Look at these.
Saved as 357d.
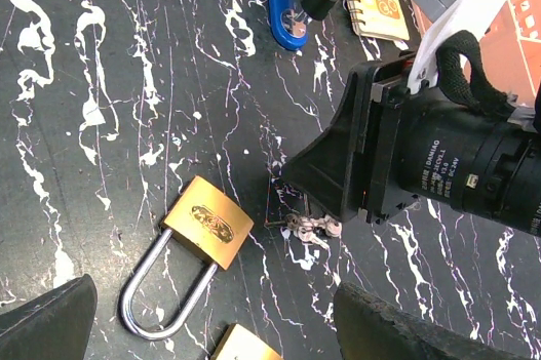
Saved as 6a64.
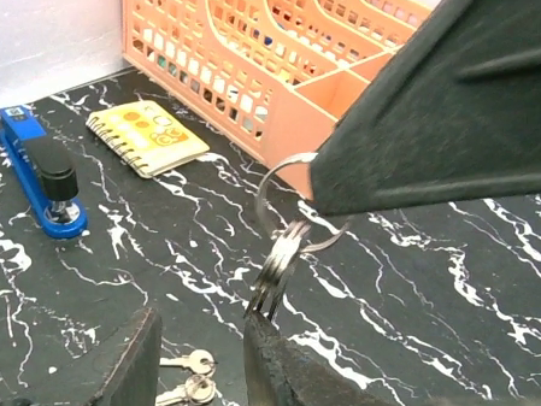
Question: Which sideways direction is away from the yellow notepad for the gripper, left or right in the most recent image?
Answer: Right

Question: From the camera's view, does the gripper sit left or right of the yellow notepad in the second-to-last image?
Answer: Left

